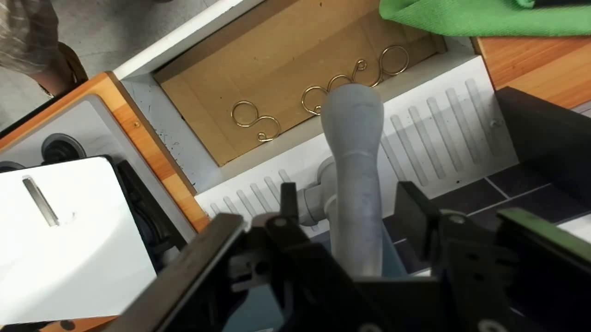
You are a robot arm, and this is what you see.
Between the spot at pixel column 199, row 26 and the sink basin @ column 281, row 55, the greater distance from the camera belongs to the sink basin @ column 281, row 55.
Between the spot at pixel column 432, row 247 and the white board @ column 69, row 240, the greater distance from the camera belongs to the white board @ column 69, row 240.
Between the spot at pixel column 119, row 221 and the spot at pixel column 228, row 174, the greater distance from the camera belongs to the spot at pixel column 228, row 174.
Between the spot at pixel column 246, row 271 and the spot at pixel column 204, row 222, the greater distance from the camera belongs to the spot at pixel column 204, row 222.
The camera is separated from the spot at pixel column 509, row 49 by 31.4 cm.
